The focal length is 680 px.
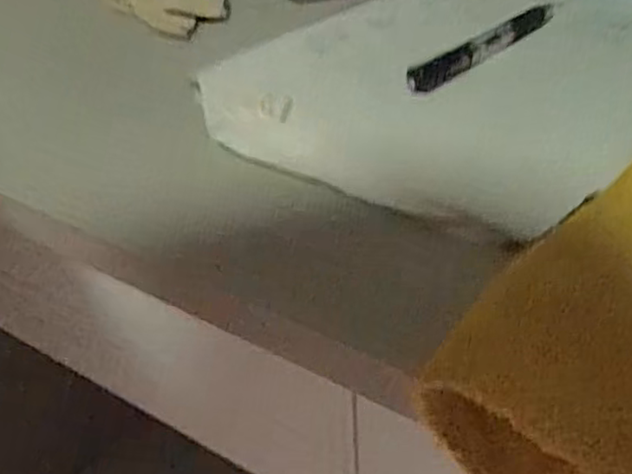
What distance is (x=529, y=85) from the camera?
383 millimetres

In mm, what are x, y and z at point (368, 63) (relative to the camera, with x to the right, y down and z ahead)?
(28, -93, 361)

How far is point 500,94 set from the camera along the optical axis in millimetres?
376

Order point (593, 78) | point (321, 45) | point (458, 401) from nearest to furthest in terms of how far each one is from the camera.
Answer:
1. point (458, 401)
2. point (321, 45)
3. point (593, 78)

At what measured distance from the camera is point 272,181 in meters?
0.286

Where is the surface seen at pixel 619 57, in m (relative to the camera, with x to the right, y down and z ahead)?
(0.182, -0.108, 0.393)

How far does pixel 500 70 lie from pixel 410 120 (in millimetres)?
58

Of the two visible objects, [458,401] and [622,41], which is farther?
[622,41]

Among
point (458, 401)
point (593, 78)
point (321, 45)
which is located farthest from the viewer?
point (593, 78)

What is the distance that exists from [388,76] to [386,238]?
0.474 ft

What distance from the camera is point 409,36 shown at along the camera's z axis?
0.376 m

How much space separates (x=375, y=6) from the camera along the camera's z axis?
387 mm

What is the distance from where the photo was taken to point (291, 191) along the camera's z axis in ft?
0.914

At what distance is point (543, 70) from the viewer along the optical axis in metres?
0.383

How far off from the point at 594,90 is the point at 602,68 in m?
0.017

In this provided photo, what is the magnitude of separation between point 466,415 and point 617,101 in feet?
1.099

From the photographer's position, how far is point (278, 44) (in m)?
0.360

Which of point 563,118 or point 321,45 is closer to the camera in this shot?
point 321,45

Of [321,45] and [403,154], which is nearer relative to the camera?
[321,45]

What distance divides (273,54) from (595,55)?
0.628 ft

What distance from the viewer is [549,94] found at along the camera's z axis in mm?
395

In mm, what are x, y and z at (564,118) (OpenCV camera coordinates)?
(157, -75, 417)

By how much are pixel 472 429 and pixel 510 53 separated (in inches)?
10.30
